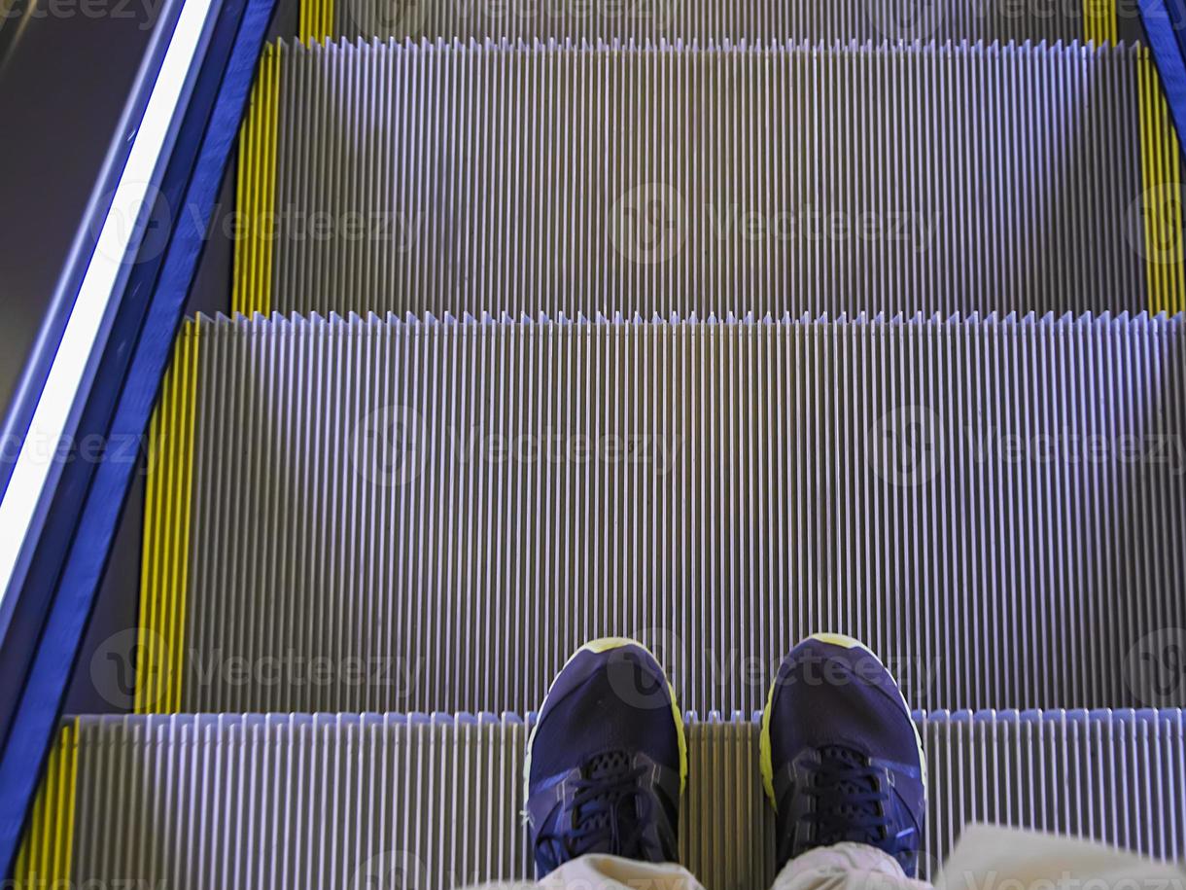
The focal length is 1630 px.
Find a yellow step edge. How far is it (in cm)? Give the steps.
Pixel: (169, 533)
Opposite edges: (155, 713), (186, 322)
Apparent size = √((186 − 155)² + (713 − 322)²) = 392 px
True size ≈ 28.1 cm
Distance from the camera = focal length × true size / apparent size = 1630 × 28.1 / 392 = 116.8 cm
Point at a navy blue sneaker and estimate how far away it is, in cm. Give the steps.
Pixel: (607, 759)
Opposite edges: (592, 853), (620, 639)
Apparent size = √((620 − 592)² + (853 − 639)²) = 216 px
True size ≈ 14.4 cm
Distance from the camera = focal length × true size / apparent size = 1630 × 14.4 / 216 = 108.7 cm
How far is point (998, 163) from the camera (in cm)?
135.0
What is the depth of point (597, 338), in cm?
121.3
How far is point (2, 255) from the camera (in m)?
0.97
